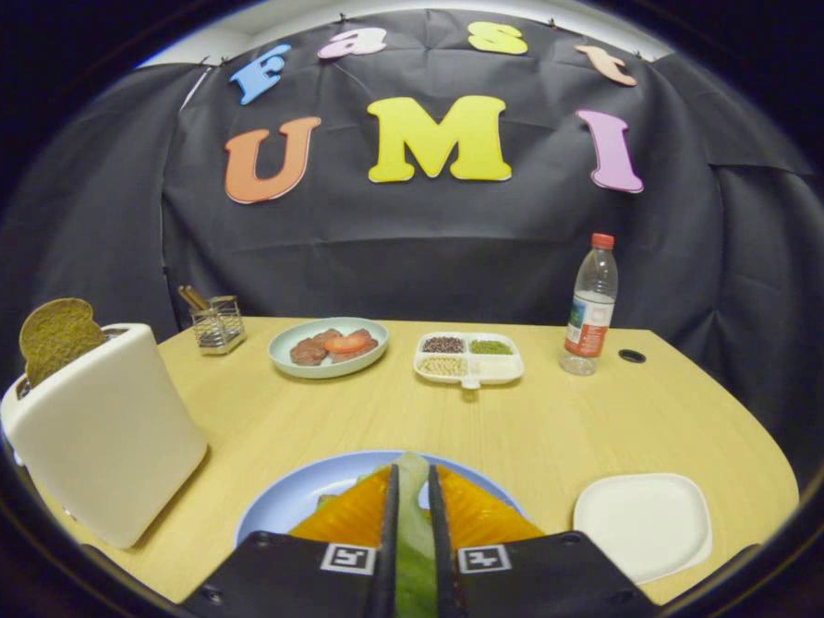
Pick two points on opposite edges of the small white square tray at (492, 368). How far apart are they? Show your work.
Real span ≈ 16.6 cm
Opposite edges: (414, 358), (522, 362)
Span in pixels = √((522 - 414)² + (362 - 358)²) = 108 px
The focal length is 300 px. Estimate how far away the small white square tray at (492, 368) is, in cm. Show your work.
Distance from the camera = focal length · real span / span in pixels = 300 · 16.6 / 108 = 46.1 cm
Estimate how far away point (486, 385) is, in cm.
39.9
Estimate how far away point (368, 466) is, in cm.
23.3
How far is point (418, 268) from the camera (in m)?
0.71
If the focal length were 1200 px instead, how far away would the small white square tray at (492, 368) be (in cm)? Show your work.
Distance from the camera = focal length · real span / span in pixels = 1200 · 16.6 / 108 = 184.4 cm
